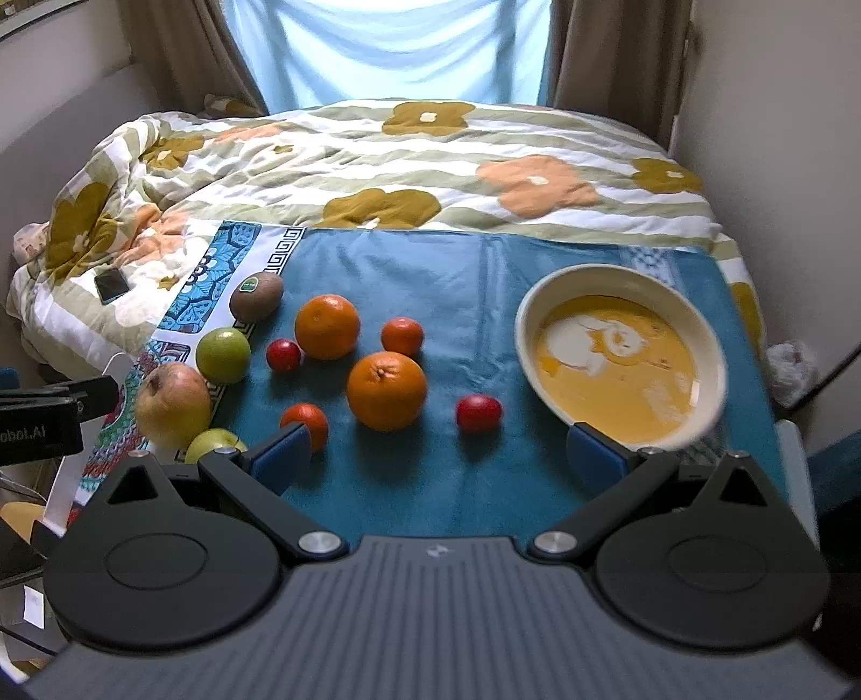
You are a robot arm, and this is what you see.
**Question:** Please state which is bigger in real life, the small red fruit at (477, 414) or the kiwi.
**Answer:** The kiwi.

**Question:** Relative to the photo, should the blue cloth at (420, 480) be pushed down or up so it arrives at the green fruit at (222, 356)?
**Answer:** Up.

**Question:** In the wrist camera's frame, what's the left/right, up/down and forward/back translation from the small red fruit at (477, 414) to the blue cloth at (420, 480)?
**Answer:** Left 4.2 centimeters, down 4.9 centimeters and back 1.0 centimeters.

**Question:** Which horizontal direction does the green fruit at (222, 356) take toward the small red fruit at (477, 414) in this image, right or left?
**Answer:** Right.

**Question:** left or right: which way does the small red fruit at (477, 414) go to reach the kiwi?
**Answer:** Left.

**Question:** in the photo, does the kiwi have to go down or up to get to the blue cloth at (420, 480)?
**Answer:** Down.

